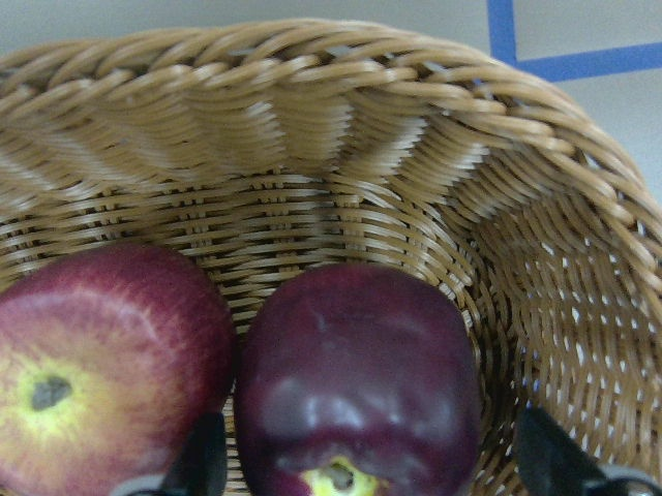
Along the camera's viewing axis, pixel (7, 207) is eighteen centimetres out.
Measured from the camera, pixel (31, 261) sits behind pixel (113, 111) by five centimetres.
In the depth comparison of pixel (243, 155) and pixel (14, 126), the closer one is pixel (14, 126).
